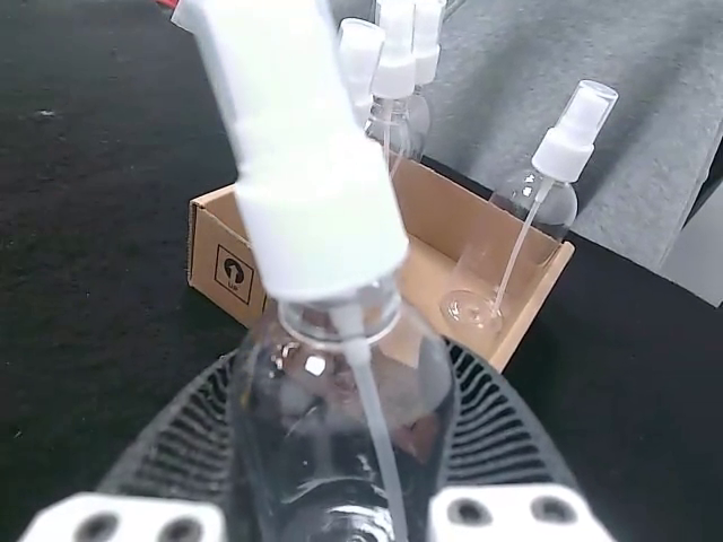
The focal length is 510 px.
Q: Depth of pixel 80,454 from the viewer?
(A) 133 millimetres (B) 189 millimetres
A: (B)
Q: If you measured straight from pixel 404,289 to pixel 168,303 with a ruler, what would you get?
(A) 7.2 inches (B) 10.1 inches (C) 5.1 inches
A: (C)
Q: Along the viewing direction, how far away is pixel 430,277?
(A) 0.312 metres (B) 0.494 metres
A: (A)
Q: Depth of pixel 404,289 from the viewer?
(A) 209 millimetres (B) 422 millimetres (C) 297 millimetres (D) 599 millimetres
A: (C)
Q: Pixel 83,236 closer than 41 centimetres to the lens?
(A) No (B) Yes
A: (B)
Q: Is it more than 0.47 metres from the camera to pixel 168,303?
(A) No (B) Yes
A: (A)
